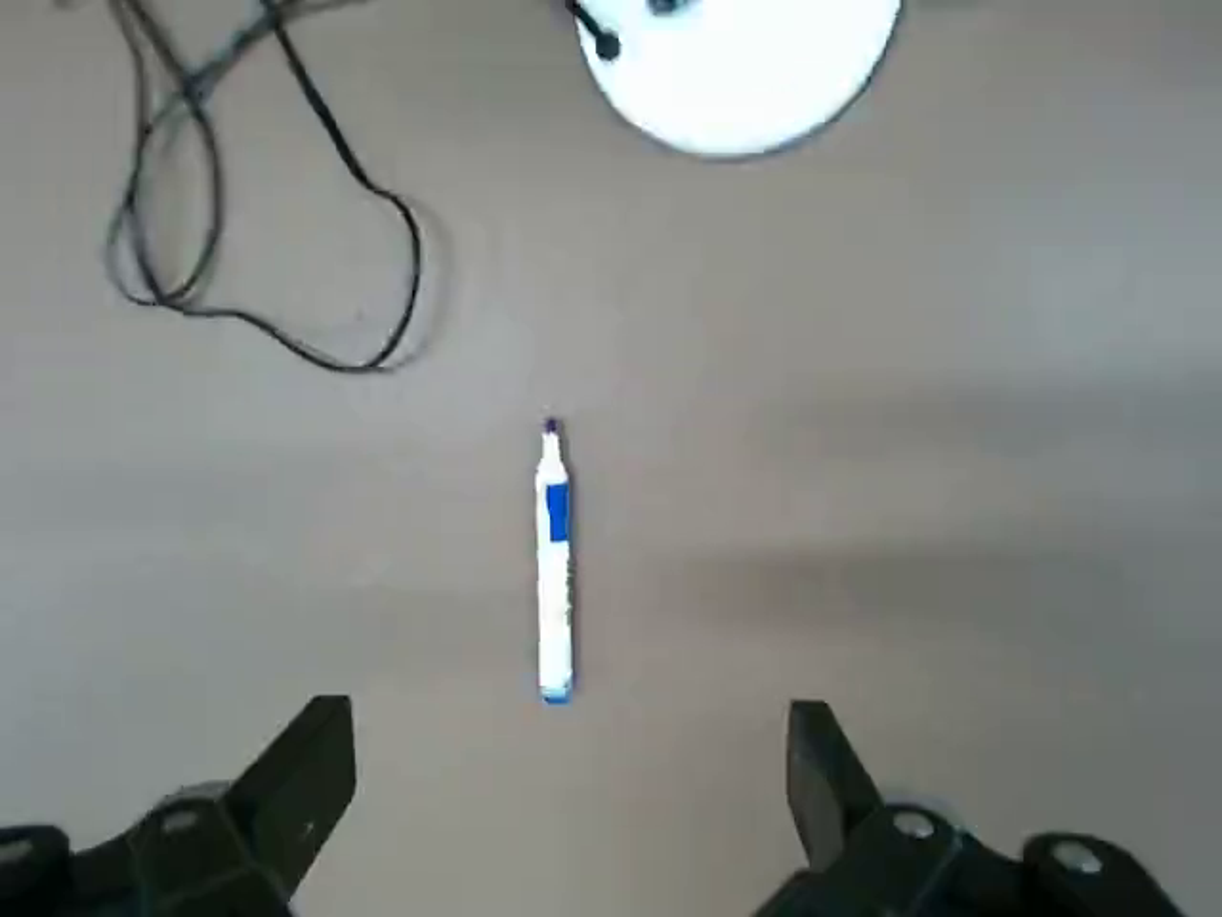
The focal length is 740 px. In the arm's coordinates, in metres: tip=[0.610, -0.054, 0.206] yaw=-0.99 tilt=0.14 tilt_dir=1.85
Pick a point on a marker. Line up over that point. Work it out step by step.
Marker: pixel (556, 593)
Where the gripper would land: (659, 539)
Error right in the image ≈ -0.049 m
Error up in the image ≈ -0.026 m
Image right, in the arm's axes = (cos(yaw), sin(yaw)) = (cos(-0.99), sin(-0.99)) = (0.549, -0.836)
Image up, in the arm's axes = (-sin(yaw), cos(yaw)) = (0.836, 0.549)
Move = error right × image right + error up × image up = -0.049 × (0.549, -0.836) + (-0.026) × (0.836, 0.549) = (-0.049, 0.027) m
Target = tip + move = (0.610, -0.054) + (-0.049, 0.027) = (0.561, -0.027) m
Length of the move = √((-0.049)² + 0.027²) = 0.056 m
Already lined up (within 0.02 m)? 0.056 ≥ 0.02, so no
